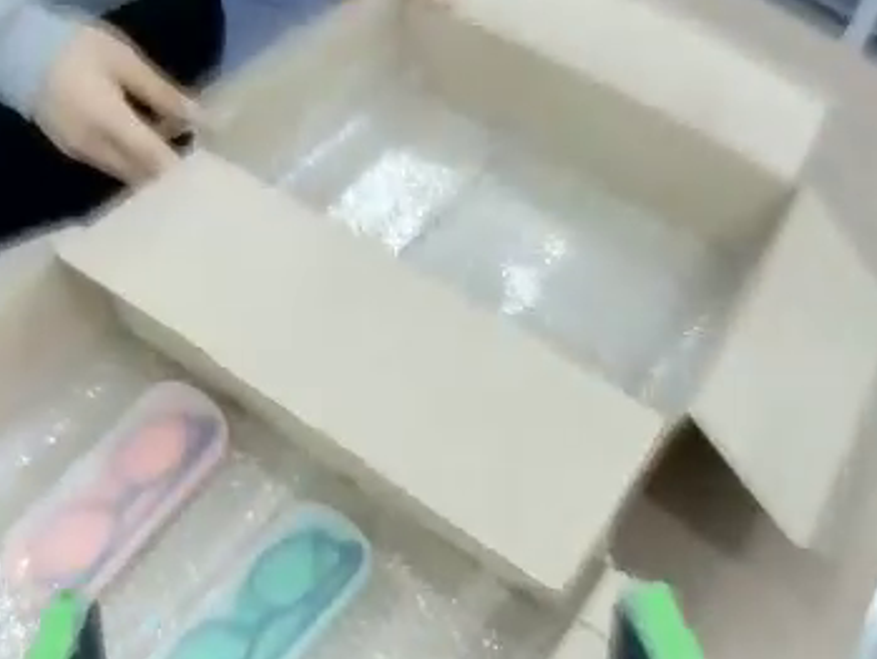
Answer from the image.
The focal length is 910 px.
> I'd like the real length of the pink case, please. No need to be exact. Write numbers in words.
Seventeen centimetres
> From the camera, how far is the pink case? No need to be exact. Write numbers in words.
Fifty-six centimetres
